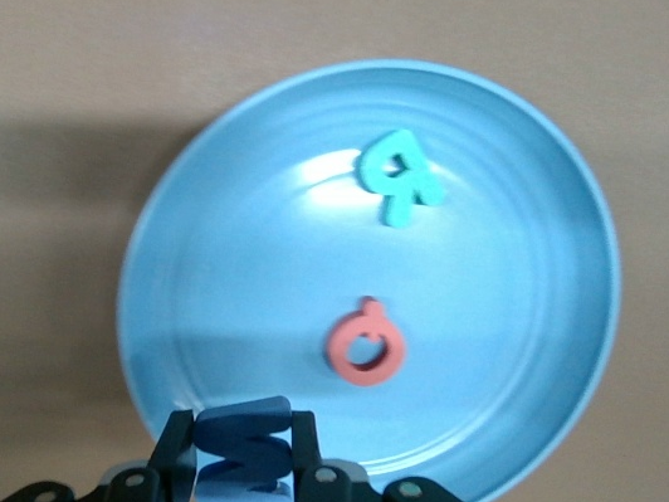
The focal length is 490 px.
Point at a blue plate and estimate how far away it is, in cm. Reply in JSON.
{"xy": [262, 243], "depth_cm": 19.9}
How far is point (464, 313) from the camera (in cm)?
21.2
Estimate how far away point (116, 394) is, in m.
0.21
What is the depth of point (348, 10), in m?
0.19
